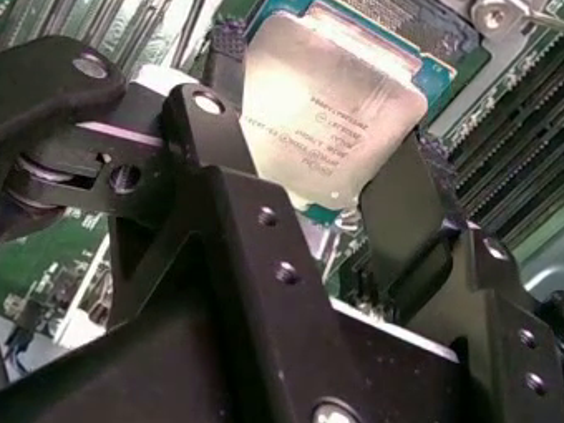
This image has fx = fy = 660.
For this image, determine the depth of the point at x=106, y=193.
10.5 centimetres.

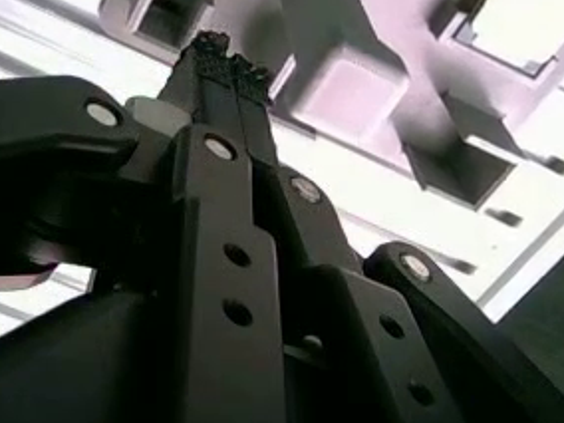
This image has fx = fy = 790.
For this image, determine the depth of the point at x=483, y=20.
36.8 centimetres.

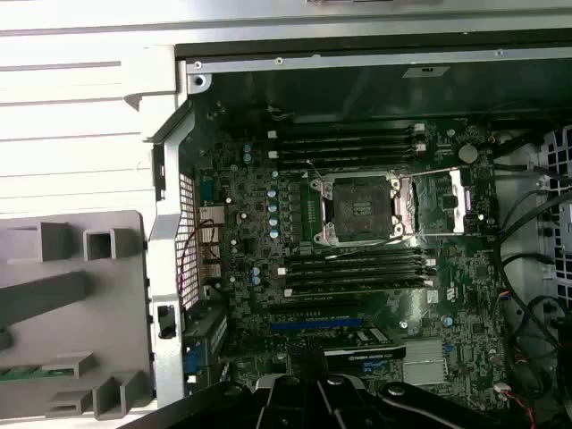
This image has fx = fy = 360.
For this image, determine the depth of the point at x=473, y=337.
36.4 centimetres.

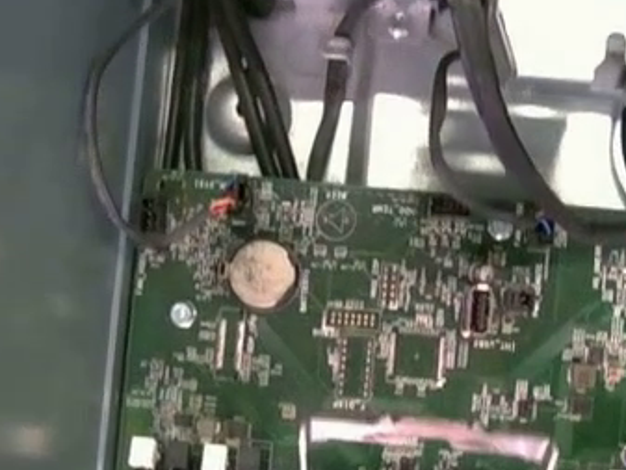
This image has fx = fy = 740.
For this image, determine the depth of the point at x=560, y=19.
14.7 centimetres.

